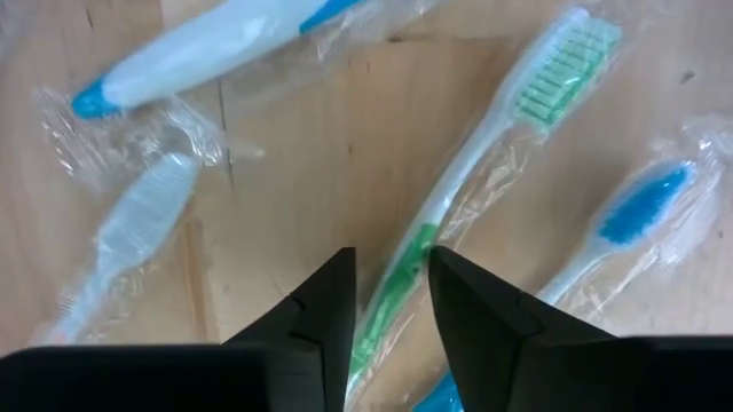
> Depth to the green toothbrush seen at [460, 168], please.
Approximately 10.3cm
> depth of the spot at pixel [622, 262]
Approximately 11.9cm
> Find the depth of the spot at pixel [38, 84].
Approximately 9.3cm
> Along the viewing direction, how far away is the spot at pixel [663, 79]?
Approximately 10.7cm
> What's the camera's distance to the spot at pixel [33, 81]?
Approximately 9.2cm
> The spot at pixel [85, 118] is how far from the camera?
Approximately 9.5cm
